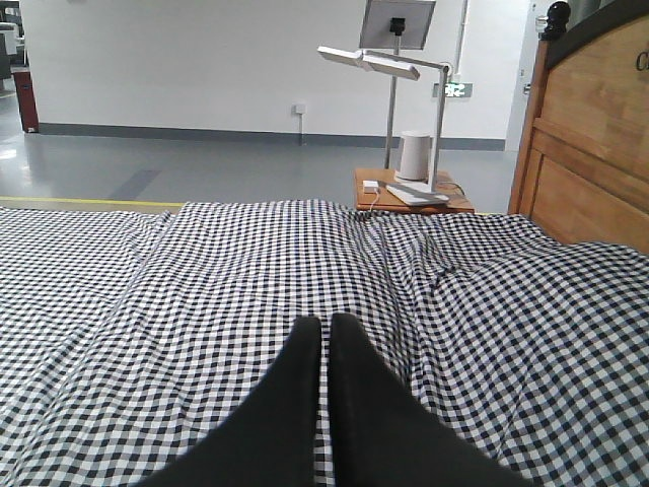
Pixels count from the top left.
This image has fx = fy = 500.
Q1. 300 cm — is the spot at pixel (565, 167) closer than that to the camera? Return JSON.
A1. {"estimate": true}

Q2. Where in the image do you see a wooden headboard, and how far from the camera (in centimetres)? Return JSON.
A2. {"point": [589, 153], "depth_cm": 113.4}

